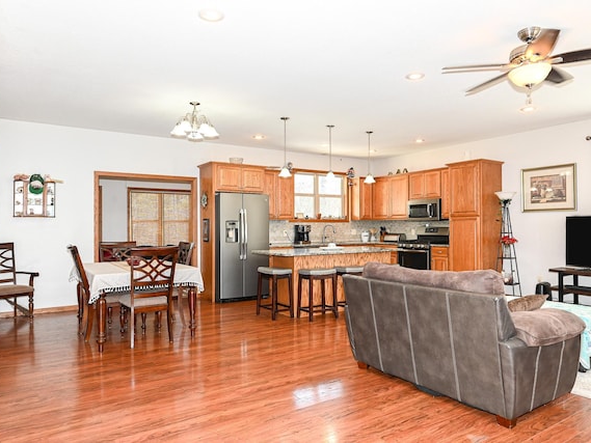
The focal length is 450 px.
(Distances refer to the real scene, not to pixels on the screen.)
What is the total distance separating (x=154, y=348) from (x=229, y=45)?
2913mm

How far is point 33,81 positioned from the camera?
4.54 metres

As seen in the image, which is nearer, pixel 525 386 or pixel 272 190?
pixel 525 386

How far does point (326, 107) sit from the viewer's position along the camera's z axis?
5.50 m

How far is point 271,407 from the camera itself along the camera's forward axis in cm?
299

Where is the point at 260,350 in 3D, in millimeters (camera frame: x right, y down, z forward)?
(-340, 1241, 4336)

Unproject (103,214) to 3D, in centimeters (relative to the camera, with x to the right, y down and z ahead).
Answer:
(-400, -15, 939)

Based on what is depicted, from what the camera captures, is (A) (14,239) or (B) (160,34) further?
(A) (14,239)

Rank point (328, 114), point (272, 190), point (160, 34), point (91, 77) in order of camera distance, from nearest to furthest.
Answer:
1. point (160, 34)
2. point (91, 77)
3. point (328, 114)
4. point (272, 190)

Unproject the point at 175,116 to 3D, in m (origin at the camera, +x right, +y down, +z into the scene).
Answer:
(-1.58, -1.38, 5.92)

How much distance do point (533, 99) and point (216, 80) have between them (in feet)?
12.0

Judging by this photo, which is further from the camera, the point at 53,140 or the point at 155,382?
the point at 53,140

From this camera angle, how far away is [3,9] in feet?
10.1

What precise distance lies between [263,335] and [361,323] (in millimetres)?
1671

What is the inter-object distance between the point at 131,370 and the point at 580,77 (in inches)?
197

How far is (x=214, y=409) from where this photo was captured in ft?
9.72

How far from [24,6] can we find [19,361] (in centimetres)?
294

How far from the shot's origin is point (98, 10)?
10.0 ft

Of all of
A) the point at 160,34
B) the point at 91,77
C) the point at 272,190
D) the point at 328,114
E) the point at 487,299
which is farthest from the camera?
the point at 272,190

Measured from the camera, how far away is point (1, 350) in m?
4.39

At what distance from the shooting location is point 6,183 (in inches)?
240

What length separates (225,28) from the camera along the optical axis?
10.9 feet

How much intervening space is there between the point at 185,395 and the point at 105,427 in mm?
613
